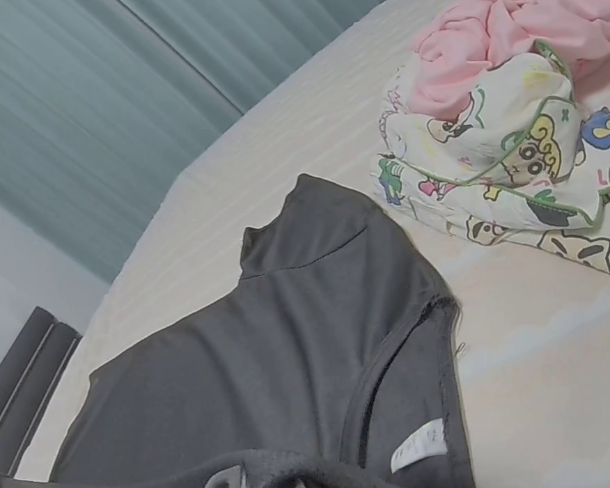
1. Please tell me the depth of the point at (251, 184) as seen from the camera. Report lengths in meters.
0.674 m
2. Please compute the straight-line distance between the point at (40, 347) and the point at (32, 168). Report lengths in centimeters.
112.1 cm
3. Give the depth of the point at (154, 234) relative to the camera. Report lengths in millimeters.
1035 mm
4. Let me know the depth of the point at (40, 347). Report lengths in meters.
1.754 m
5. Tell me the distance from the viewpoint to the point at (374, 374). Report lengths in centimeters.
21.7 cm
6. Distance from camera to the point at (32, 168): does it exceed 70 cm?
yes
